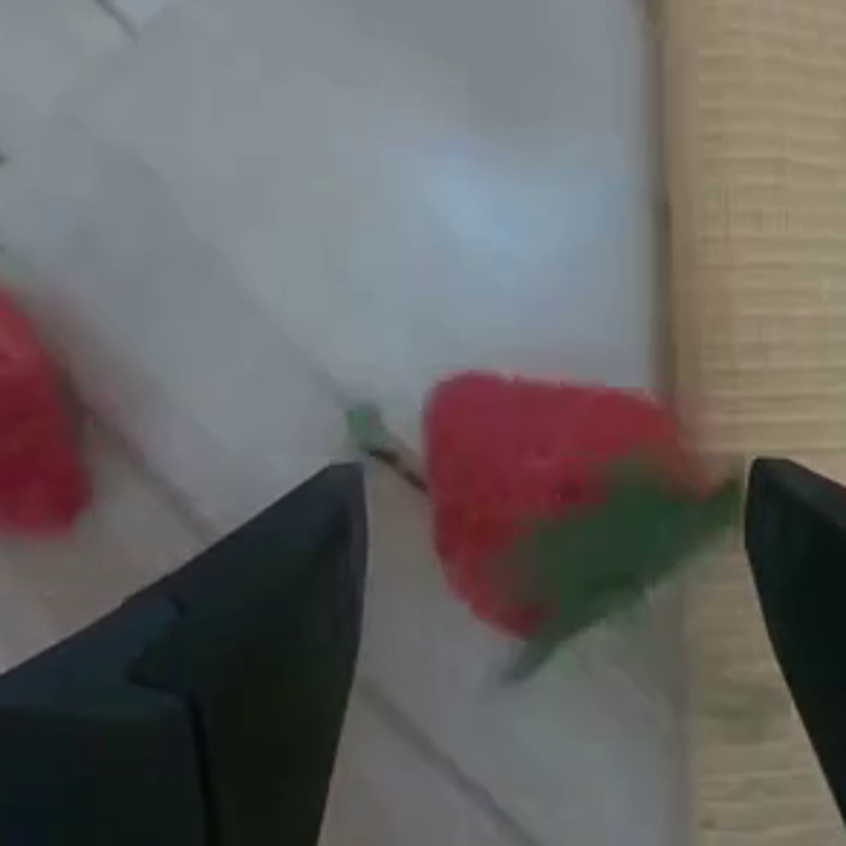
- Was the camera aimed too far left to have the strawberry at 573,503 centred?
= yes
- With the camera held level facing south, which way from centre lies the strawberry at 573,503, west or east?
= west
